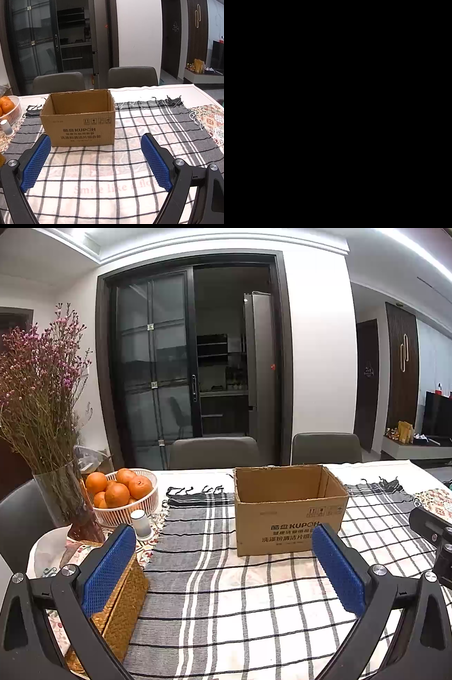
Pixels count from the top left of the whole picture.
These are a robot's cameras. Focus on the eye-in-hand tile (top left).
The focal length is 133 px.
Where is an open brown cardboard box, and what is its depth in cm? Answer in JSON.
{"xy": [79, 119], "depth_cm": 38.5}
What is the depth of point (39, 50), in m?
1.583
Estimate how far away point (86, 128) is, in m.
0.405
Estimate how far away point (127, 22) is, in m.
1.346
